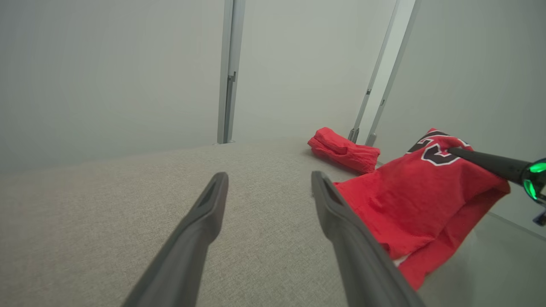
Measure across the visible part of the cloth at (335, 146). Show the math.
Actual size ~ 14.4 cm
Edge pixels: (312, 137), (376, 164)
Size in the image = sqrt((376 - 312)**2 + (164 - 137)**2) = 69 px
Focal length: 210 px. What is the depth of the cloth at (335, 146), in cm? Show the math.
Distance from the camera = focal length * actual size / size in the image = 210 * 14.4 / 69 = 43.8 cm
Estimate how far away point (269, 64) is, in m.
0.82
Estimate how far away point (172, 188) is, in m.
0.29
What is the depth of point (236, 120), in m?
0.84
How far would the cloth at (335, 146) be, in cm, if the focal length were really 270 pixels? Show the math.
Distance from the camera = focal length * actual size / size in the image = 270 * 14.4 / 69 = 56.3 cm
